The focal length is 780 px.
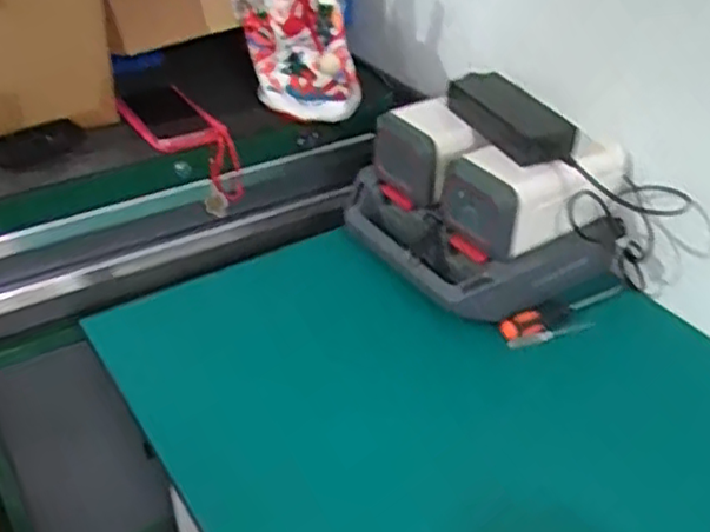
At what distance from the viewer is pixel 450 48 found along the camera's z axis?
118.6cm

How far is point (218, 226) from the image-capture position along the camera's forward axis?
102.1 cm

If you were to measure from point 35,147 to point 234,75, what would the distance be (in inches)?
13.26

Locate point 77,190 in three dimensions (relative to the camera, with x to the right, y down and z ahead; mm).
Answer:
(-317, -87, 877)

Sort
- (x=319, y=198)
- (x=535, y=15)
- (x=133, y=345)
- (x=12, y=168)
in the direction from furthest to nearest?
(x=535, y=15)
(x=319, y=198)
(x=133, y=345)
(x=12, y=168)

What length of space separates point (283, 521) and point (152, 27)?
2.304 ft

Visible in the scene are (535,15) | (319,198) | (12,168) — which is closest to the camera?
(12,168)

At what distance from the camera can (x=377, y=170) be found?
974 mm

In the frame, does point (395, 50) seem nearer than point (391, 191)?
No

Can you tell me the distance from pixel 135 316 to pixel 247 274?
14.8 centimetres

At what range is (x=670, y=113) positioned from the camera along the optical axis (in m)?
1.289

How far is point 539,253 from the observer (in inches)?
35.07

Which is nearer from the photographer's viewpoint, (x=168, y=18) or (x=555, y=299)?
(x=555, y=299)

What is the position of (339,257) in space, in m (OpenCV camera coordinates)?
(-0.020, -0.012, 1.015)

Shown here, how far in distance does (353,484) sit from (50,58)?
0.676 m

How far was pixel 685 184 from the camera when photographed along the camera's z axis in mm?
1313

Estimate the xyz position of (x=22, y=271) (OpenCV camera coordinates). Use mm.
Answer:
(-394, 6, 911)

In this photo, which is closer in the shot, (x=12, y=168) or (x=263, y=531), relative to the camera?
(x=12, y=168)

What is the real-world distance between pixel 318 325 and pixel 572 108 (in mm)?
591

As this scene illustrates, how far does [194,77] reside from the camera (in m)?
1.104

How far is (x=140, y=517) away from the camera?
124.9 cm

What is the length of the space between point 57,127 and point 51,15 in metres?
0.127

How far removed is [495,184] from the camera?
852 mm
